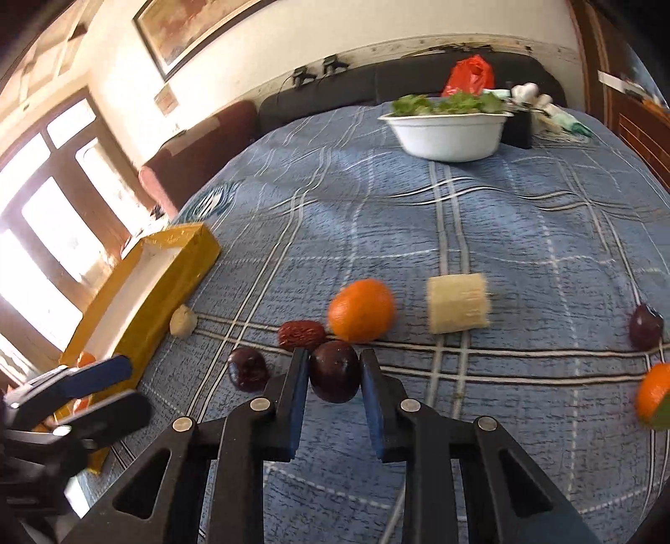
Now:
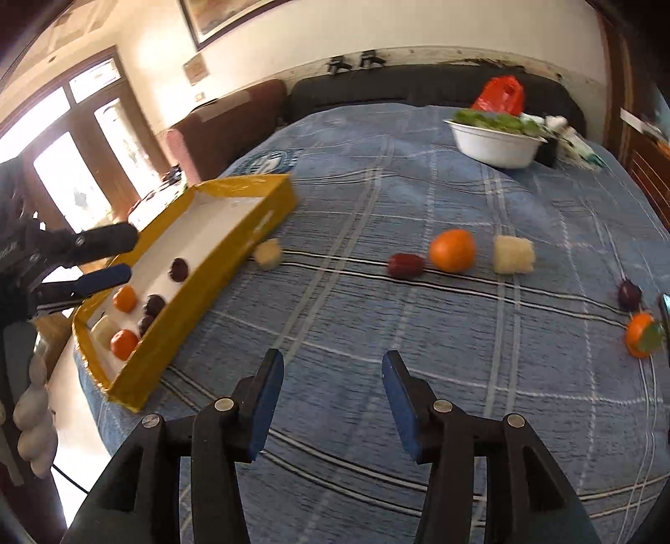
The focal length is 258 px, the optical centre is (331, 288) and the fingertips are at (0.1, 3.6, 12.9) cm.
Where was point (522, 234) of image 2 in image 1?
[481, 258]
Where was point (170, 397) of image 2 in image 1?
[116, 463]
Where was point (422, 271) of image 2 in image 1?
[323, 340]
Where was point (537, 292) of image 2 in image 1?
[498, 355]
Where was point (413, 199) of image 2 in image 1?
[334, 230]
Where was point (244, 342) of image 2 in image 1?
[160, 420]
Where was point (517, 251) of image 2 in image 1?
[459, 298]
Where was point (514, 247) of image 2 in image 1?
[456, 293]
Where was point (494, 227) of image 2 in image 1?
[438, 254]
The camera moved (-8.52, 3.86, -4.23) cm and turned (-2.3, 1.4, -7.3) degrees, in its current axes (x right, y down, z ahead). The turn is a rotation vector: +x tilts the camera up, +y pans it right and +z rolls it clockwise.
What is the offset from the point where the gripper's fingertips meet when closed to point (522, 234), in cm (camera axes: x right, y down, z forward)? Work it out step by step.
Match in image 1: (481, 258)
Lens distortion: too large to triangulate
Depth by eye ~ 19.3 cm
Right of the camera ~ 18.4 cm
Down from the camera ~ -5.2 cm
Offset = (right, down, depth) - fingertips = (18.4, -5.2, 19.3) - (0.1, 3.6, 12.9) = (18.3, -8.8, 6.4) cm
Would the fingertips close on that exact spot? no
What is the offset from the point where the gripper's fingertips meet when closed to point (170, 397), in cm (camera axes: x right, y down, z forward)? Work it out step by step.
Match in image 1: (116, 463)
Lens distortion: too large to triangulate
Depth by eye ~ 17.4 cm
Right of the camera ~ -13.7 cm
Down from the camera ~ 9.2 cm
Offset = (right, down, depth) - fingertips = (-13.7, 9.2, 17.4) - (0.1, 3.6, 12.9) = (-13.8, 5.6, 4.5) cm
Would the fingertips close on that exact spot? no
